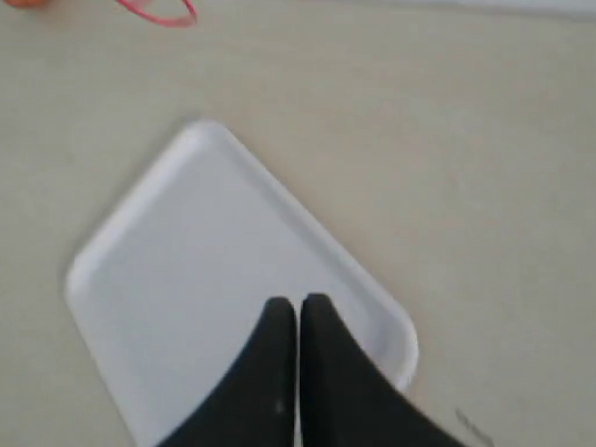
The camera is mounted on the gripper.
[request] How far off is the white tray at <157, 267> from whoever took this picture in centimeters?
[reply] approximately 42.9 cm
[request] How far is the surface at <446, 63> from me, looking through this camera in centimeters?
[reply] approximately 35.5 cm
[request] the surface at <270, 403> or the surface at <133, 325> nearer to camera
[reply] the surface at <270, 403>
[request] distance from the white tray at <157, 267> to the surface at <446, 63> in centimeters?
[reply] approximately 25.0 cm
